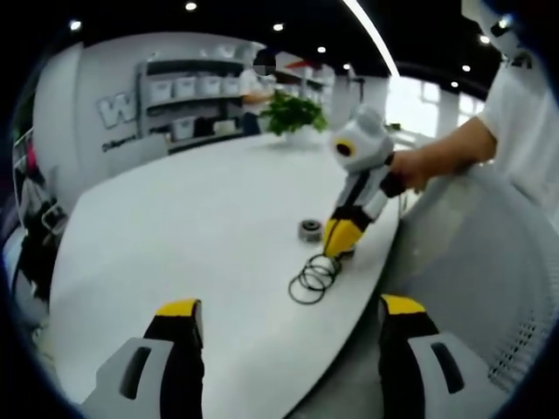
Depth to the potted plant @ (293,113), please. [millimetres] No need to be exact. 819
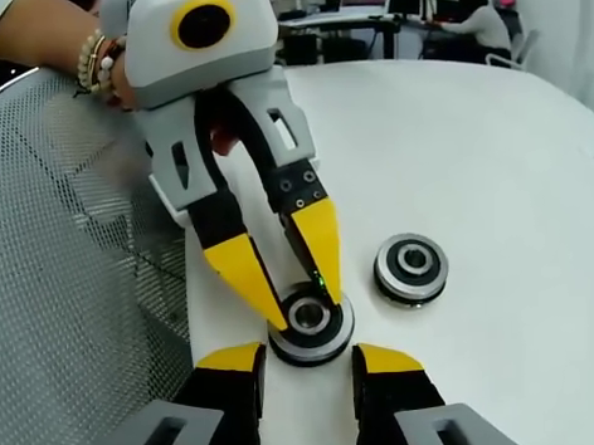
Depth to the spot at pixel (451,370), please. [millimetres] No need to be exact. 104
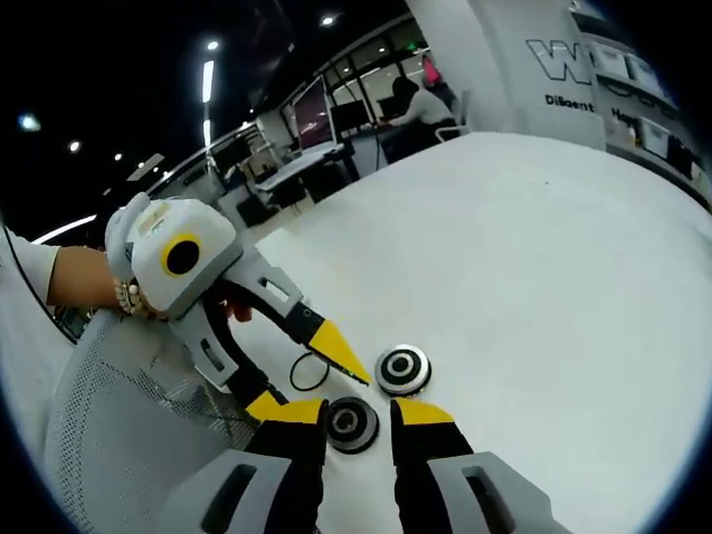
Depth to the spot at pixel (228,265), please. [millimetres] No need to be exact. 151
